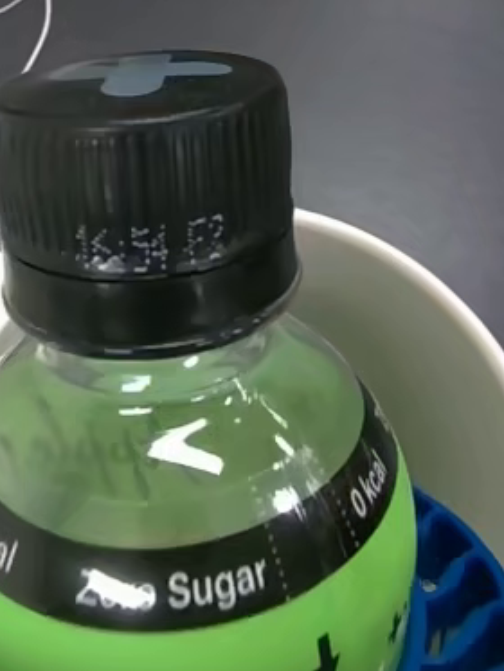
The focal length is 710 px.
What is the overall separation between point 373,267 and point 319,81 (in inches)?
44.04

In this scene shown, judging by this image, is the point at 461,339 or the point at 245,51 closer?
the point at 461,339

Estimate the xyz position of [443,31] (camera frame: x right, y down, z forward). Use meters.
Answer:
(0.356, -0.564, 1.287)

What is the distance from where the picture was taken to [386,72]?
1275 mm

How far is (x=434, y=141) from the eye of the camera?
1.245m

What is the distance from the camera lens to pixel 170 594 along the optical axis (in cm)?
8.5

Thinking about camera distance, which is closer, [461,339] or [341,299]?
[461,339]

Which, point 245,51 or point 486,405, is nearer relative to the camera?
point 486,405

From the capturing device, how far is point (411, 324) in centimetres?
26.5

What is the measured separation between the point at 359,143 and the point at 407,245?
0.206 metres

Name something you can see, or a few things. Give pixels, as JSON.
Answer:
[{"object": "black screw cap", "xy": [144, 186]}]

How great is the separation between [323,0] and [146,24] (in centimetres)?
34.6

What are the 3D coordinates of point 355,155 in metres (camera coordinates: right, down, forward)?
(0.182, -0.319, 1.246)

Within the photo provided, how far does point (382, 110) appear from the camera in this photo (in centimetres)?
126.0

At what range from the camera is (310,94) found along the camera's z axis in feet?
4.180

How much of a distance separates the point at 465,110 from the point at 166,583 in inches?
51.32

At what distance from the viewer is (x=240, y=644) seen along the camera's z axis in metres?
0.086

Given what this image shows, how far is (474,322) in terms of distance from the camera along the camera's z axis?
240 millimetres
